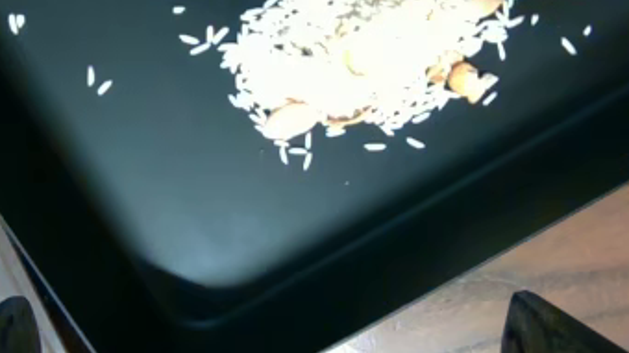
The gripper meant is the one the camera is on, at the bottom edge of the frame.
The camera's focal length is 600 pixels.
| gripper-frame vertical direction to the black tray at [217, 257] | down |
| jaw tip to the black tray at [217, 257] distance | 126 millimetres |
